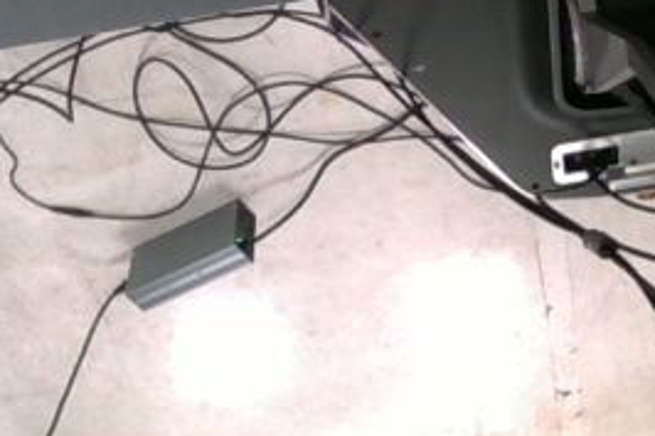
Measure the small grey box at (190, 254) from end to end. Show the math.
Actual span: about 19.4 cm
Endpoints: (129, 283), (254, 225)
Span in pixels = sqrt((254 - 129)^2 + (283 - 225)^2) = 138 px
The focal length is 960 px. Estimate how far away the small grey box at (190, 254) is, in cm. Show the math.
Distance from the camera = focal length * actual span / span in pixels = 960 * 19.4 / 138 = 135.0 cm
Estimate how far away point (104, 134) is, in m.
1.255
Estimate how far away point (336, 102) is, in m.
1.224
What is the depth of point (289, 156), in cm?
127.5
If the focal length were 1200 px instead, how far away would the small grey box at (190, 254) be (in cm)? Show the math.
Distance from the camera = focal length * actual span / span in pixels = 1200 * 19.4 / 138 = 168.7 cm
